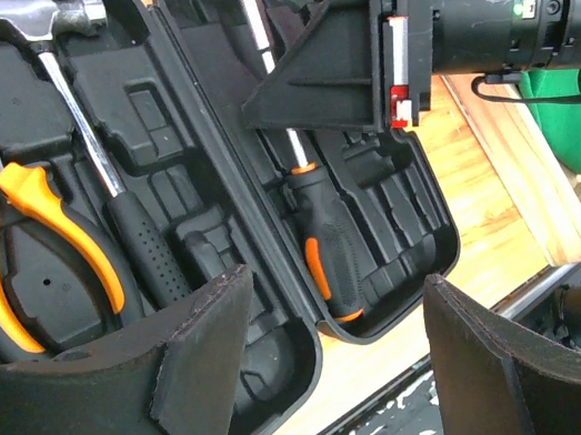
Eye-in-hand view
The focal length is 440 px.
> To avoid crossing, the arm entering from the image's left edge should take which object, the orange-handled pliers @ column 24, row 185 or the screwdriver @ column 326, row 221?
The orange-handled pliers.
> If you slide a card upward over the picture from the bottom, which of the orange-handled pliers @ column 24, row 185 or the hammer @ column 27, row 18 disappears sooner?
The orange-handled pliers.
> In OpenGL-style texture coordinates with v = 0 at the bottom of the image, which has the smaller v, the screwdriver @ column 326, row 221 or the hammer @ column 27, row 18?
The screwdriver.
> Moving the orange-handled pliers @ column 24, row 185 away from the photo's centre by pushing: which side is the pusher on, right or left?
Right.
